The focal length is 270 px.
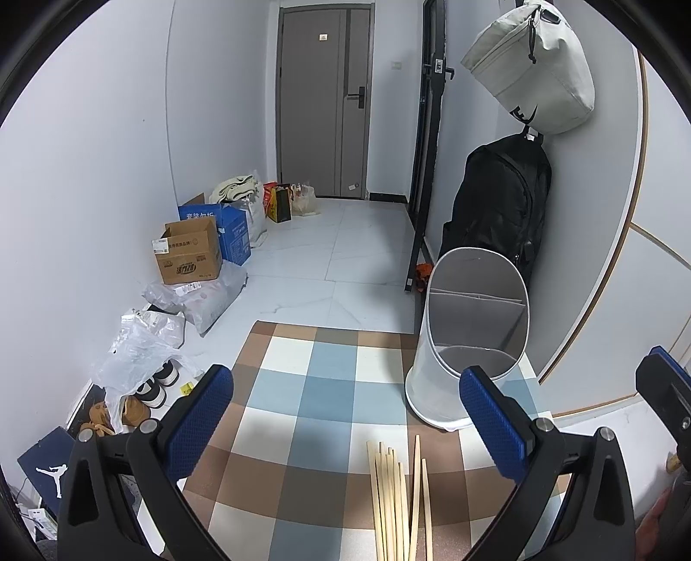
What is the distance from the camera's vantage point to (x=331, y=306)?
44.39 inches

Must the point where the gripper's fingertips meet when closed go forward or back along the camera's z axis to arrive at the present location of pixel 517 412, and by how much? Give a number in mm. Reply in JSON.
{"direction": "back", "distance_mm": 60}

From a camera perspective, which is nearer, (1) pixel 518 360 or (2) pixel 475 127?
(1) pixel 518 360

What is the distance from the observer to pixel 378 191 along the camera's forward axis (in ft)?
7.855

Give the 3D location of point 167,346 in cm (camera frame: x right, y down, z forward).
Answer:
(-55.3, 16.1, 68.6)

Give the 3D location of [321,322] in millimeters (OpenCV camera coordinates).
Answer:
(-90, 108, 1046)

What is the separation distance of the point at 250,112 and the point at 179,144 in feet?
3.227

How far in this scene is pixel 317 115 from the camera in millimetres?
1996

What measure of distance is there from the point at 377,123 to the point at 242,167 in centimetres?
122.3

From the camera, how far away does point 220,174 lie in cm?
144.8

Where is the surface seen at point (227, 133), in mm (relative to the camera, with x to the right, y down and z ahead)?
(-782, -1077, 1407)

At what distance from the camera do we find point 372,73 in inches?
66.96

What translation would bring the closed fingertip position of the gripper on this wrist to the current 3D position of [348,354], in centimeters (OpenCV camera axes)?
(0.6, 4.9, 23.7)

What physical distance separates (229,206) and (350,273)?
74.9cm

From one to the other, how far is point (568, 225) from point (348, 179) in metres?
2.260

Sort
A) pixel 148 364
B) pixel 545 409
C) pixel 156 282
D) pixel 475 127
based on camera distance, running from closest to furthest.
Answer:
1. pixel 545 409
2. pixel 148 364
3. pixel 475 127
4. pixel 156 282

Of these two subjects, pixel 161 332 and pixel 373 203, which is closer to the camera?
pixel 161 332

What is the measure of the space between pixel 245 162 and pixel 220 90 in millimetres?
676

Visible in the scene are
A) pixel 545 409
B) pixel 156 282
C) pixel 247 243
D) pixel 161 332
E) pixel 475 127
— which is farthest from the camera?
pixel 247 243

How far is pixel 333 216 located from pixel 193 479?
78.43 inches

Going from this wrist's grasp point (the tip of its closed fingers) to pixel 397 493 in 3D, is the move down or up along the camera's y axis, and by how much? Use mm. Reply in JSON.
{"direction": "down", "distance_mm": 162}

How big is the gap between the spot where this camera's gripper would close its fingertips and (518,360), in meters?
0.182

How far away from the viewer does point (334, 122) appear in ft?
6.639

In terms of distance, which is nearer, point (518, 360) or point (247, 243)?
point (518, 360)

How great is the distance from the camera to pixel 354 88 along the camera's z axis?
1.807 meters

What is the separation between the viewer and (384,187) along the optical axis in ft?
7.735

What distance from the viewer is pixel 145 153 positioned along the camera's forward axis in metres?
0.758
